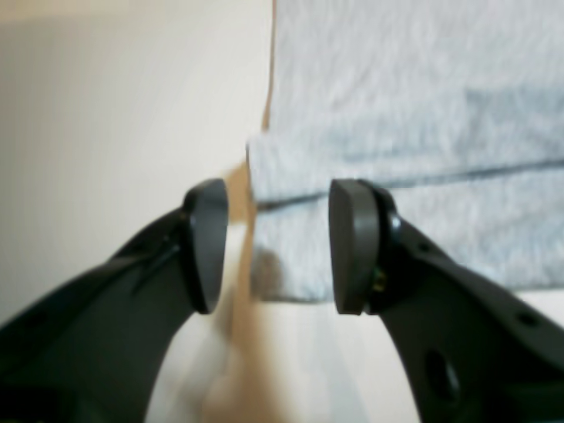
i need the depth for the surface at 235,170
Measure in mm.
218 millimeters.

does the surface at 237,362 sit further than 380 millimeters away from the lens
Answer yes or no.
No.

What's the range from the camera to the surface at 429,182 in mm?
170 millimeters.

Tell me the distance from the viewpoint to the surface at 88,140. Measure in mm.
278 millimeters.

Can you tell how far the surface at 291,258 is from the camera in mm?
179 millimeters.

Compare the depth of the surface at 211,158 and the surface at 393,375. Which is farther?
The surface at 211,158.

